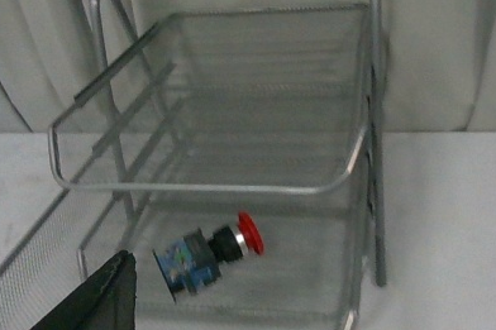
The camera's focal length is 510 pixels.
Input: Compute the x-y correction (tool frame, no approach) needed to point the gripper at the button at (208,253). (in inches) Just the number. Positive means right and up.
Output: [-2.5, -7.6]
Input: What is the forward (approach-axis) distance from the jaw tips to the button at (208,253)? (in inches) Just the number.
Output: 8.2
